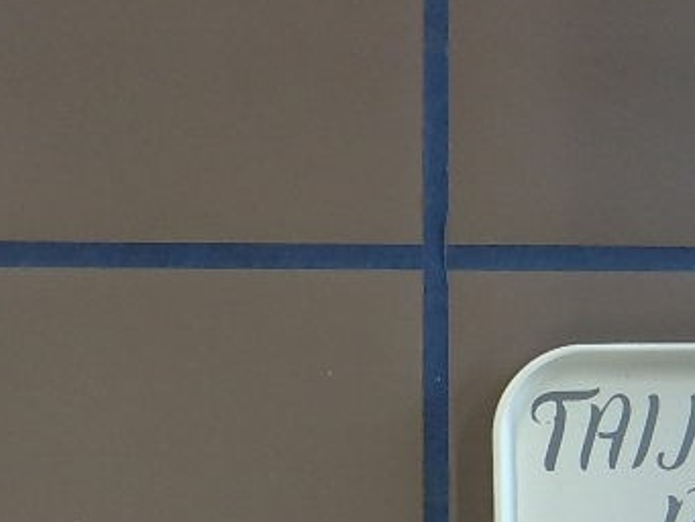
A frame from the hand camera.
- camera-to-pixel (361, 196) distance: 37.1 centimeters.
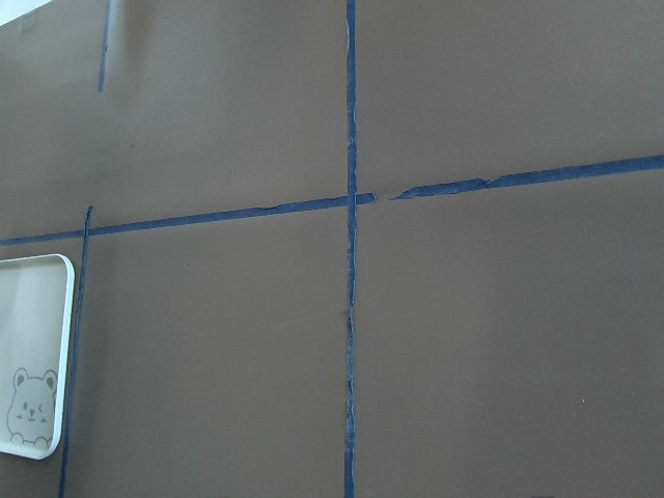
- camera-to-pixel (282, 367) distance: 47.8 centimeters.
